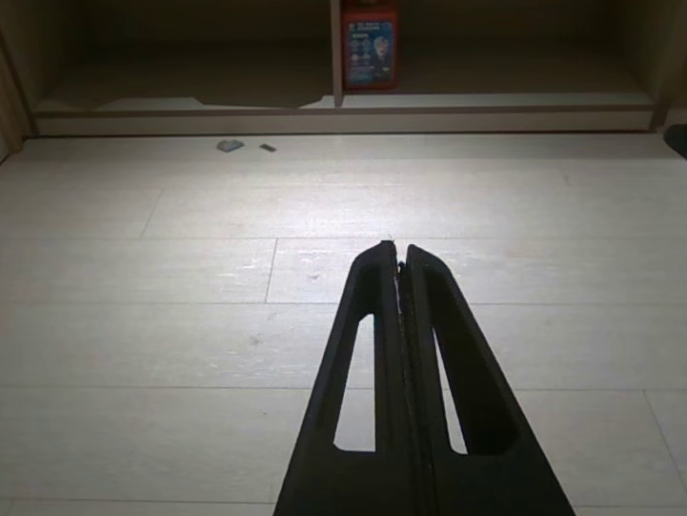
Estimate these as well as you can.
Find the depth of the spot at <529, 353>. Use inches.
39.5in
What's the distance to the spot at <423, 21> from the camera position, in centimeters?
192.9cm
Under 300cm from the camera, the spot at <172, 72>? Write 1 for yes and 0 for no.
1
